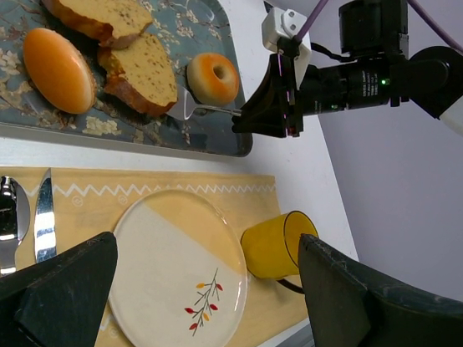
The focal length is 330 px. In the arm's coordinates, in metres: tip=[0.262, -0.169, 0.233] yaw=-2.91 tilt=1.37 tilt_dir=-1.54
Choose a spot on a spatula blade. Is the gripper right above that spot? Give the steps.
Spatula blade: at (182, 104)
Going straight down, the gripper lands at: (43, 289)
Offset right in the image ≈ 0.117 m
Offset up in the image ≈ 0.256 m
Image right, in the arm's axes = (cos(yaw), sin(yaw)) = (cos(-2.91), sin(-2.91)) = (-0.973, -0.230)
Image up, in the arm's axes = (-sin(yaw), cos(yaw)) = (0.230, -0.973)
Move = offset right × image right + offset up × image up = 0.117 × (-0.973, -0.230) + 0.256 × (0.230, -0.973) = (-0.055, -0.276) m
Target = tip + move = (0.262, -0.169) + (-0.055, -0.276) = (0.207, -0.445) m
Distance to move = √((-0.055)² + (-0.276)²) = 0.281 m
Lined up (within 0.02 m)? 0.281 ≥ 0.02, so no
